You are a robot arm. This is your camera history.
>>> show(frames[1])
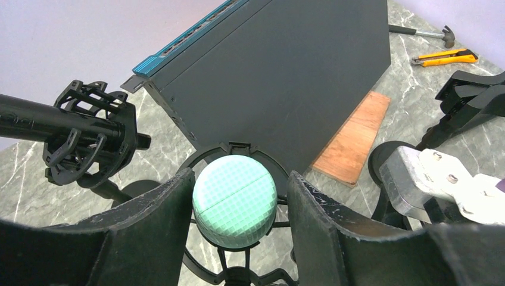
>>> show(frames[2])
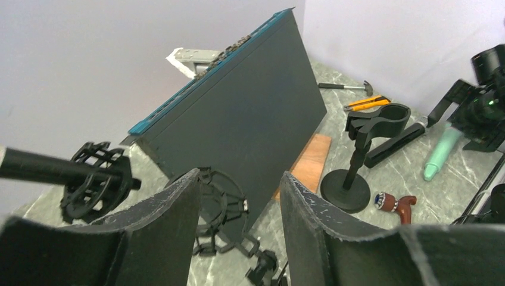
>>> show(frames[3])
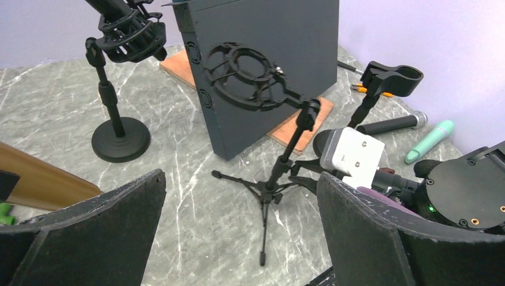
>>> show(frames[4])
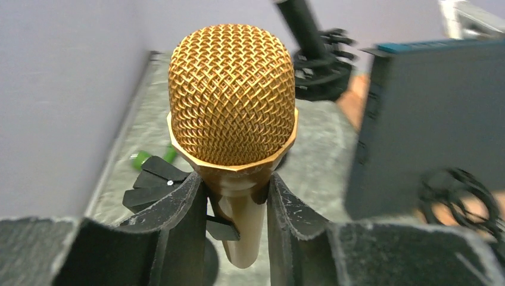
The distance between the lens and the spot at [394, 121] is 35.4 centimeters.
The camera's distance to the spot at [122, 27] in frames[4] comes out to 58.4 centimeters.
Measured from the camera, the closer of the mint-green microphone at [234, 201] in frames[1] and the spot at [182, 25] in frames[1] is the mint-green microphone at [234, 201] in frames[1].
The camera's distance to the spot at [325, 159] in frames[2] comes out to 65.1 centimeters.
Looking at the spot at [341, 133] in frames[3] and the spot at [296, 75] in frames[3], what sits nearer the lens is the spot at [341, 133] in frames[3].
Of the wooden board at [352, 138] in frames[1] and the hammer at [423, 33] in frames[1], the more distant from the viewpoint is the hammer.
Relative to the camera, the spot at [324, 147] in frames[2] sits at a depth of 66.1 centimeters.
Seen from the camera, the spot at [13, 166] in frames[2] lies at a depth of 27.2 centimeters.
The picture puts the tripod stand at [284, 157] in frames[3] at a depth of 37.3 centimeters.
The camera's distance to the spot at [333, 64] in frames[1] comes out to 41.7 centimeters.
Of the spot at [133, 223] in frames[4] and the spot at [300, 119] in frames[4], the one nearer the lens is the spot at [133, 223] in frames[4].
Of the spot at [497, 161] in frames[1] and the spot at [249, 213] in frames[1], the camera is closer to the spot at [249, 213] in frames[1].
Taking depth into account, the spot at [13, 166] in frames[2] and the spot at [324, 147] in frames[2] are 58.9 centimeters apart.
